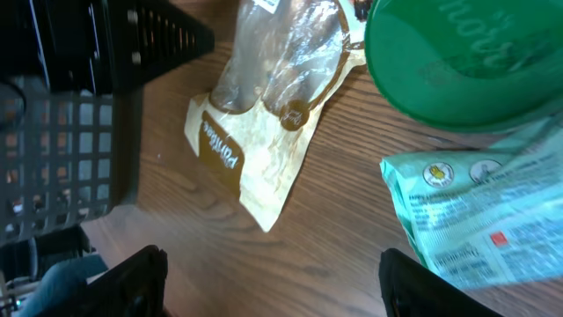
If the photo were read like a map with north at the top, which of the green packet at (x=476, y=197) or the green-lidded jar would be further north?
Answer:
the green-lidded jar
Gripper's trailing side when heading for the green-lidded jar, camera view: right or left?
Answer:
left
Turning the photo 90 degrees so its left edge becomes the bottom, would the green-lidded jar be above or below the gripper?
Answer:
above
